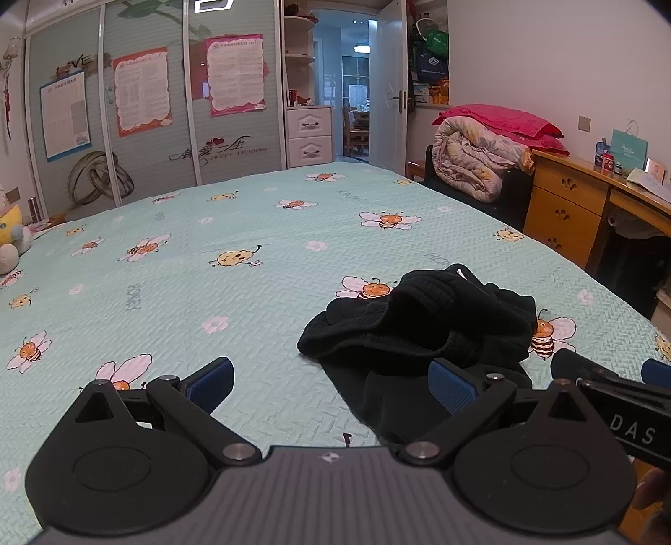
What's the depth of the crumpled black garment at column 420, row 327 in this frame? Answer in m. Answer: The crumpled black garment at column 420, row 327 appears at a camera distance of 0.37 m.
What's the depth of the mint bee-print bedspread at column 210, row 268 in this frame? Answer in m. Answer: The mint bee-print bedspread at column 210, row 268 appears at a camera distance of 0.70 m.
What's the depth of point column 108, row 159 in this frame? Answer in m. Answer: Point column 108, row 159 appears at a camera distance of 1.71 m.
What's the depth of point column 239, row 390 in this frame? Answer in m. Answer: Point column 239, row 390 appears at a camera distance of 0.41 m.
What's the depth of point column 246, row 85 in this frame? Answer in m. Answer: Point column 246, row 85 appears at a camera distance of 1.86 m.
What's the depth of point column 430, row 112 in this frame? Answer in m. Answer: Point column 430, row 112 appears at a camera distance of 2.35 m.
